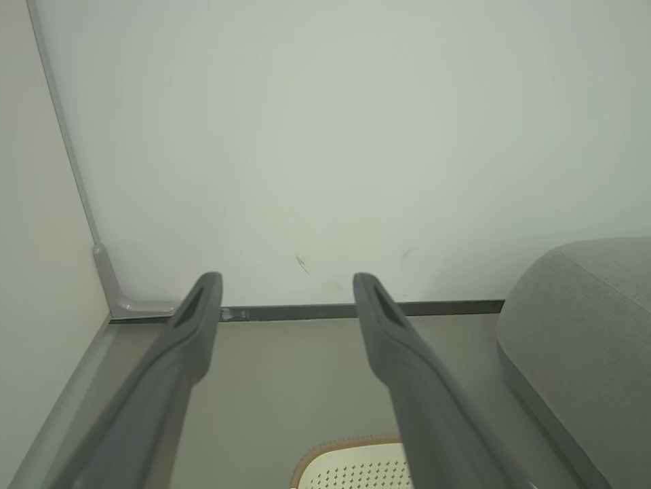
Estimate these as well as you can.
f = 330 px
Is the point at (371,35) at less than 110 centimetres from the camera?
yes
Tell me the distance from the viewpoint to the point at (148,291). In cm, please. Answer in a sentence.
Along the camera's viewing axis, the point at (148,291) is 89.0 centimetres out.
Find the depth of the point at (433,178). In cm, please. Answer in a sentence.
In camera coordinates, the point at (433,178) has a depth of 84.4 centimetres.
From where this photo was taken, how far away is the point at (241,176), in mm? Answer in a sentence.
From the lens, the point at (241,176) is about 789 millimetres away.
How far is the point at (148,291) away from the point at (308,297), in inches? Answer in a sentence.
distance from the point at (148,291) to the point at (308,297) is roughly 17.9 inches
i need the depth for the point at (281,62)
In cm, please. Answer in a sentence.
The point at (281,62) has a depth from the camera of 69.1 centimetres.
